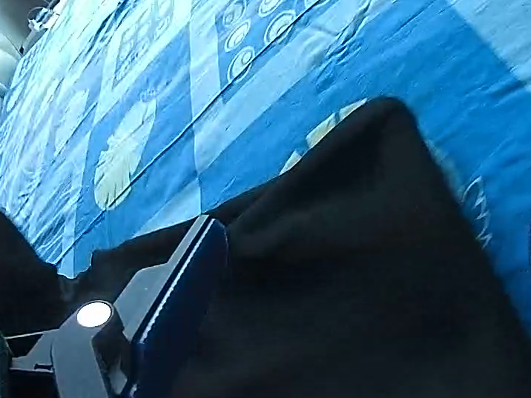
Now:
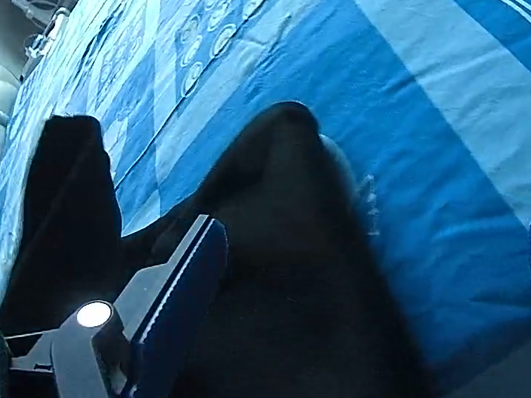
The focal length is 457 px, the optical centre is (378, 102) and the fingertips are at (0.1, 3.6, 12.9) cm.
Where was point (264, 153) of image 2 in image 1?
[370, 148]
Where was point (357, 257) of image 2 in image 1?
[482, 260]
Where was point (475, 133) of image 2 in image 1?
out of view
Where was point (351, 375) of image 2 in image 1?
[463, 380]
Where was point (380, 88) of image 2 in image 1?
[484, 90]
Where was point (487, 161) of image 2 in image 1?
out of view
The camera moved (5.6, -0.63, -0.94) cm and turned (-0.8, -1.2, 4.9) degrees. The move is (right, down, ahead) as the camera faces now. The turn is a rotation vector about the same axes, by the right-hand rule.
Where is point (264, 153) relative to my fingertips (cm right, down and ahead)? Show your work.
Match in image 1: (370, 148)
Lens distortion: small
Corrected for the turn = (370, 148) rotated by (0.8, 1.2, -4.9) degrees = (383, 142)
Parallax in x = 383 − 264 = 119 px
Pixels from centre = 383 − 378 = 5 px
Depth = (focal length × move right − pixels from centre × move ahead) ÷ parallax = (457 × 5.6 − 5 × (-0.94)) ÷ 119 = (2559.2 − (-4.7)) ÷ 119 = 2563.9 ÷ 119 = 21.5 cm
Right of the camera ≈ -5.5 cm
Down from the camera ≈ 2.5 cm
Offset = (right, down, depth) − fingertips = (-5.5, 2.5, 21.5) − (0.1, 3.6, 12.9) = (-5.6, -1.1, 8.6) cm
Would the fingertips close on that exact spot? no
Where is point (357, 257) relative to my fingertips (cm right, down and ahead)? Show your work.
Match in image 1: (482, 260)
Lens distortion: large, but it has little effect on this depth
Corrected for the turn = (482, 260) rotated by (0.8, 1.2, -4.9) degrees = (504, 244)
Parallax in x = 504 − 357 = 147 px
Pixels from centre = 504 − 378 = 126 px
Depth = (focal length × move right − pixels from centre × move ahead) ÷ parallax = (457 × 5.6 − 126 × (-0.94)) ÷ 147 = (2559.2 − (-118.44)) ÷ 147 = 2677.64 ÷ 147 = 18.2 cm
Right of the camera ≈ -0.9 cm
Down from the camera ≈ 6.5 cm
Offset = (right, down, depth) − fingertips = (-0.9, 6.5, 18.2) − (0.1, 3.6, 12.9) = (-1.0, 2.9, 5.3) cm
Would the fingertips close on that exact spot? no
